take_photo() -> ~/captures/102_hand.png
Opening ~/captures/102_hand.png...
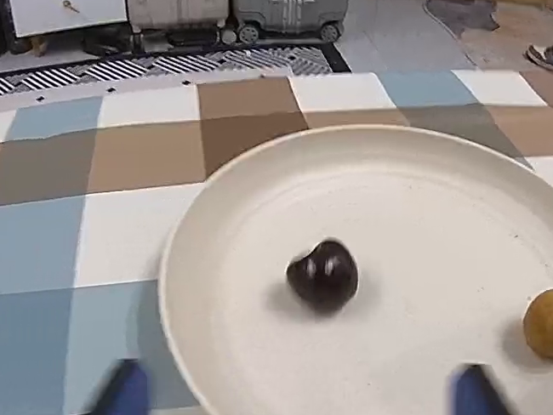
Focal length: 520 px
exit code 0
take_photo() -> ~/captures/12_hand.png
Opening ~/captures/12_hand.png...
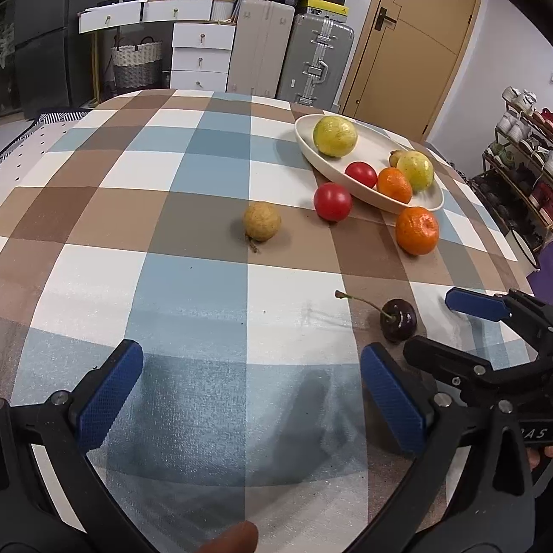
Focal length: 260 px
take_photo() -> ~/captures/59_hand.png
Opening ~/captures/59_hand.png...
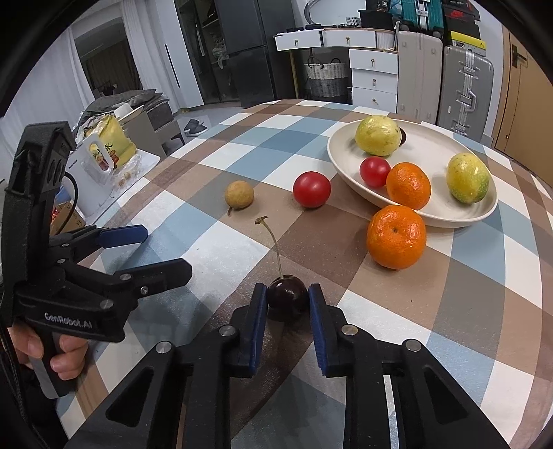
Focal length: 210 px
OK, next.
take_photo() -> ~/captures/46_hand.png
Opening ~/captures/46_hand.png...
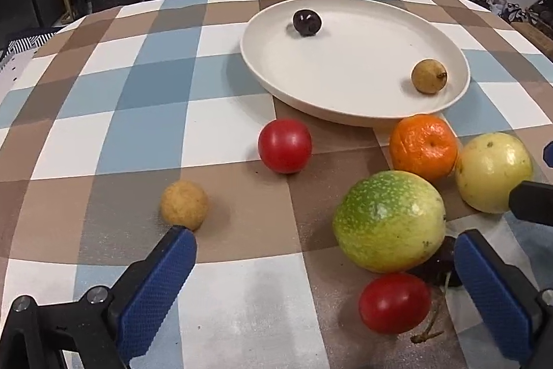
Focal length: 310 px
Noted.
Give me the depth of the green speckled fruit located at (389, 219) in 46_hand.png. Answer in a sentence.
It's about 12.0 cm away.
